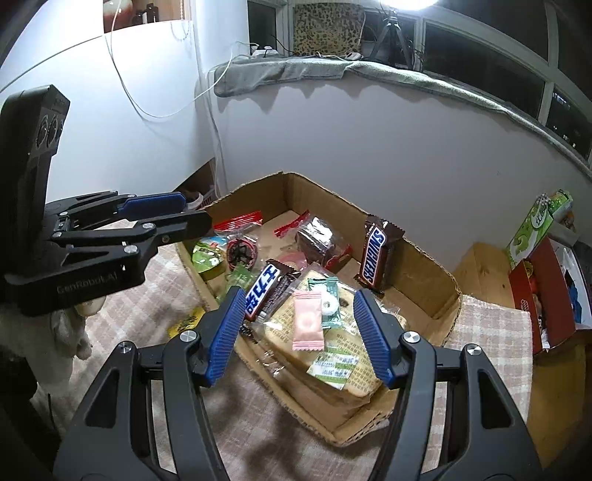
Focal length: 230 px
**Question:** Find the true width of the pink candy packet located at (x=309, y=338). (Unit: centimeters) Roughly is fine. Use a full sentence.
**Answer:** Width-wise, the pink candy packet located at (x=309, y=338) comes in at 2 cm.

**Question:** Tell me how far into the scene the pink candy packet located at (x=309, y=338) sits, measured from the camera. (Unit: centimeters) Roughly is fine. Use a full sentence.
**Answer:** The estimated depth of the pink candy packet located at (x=309, y=338) from the camera is 15 cm.

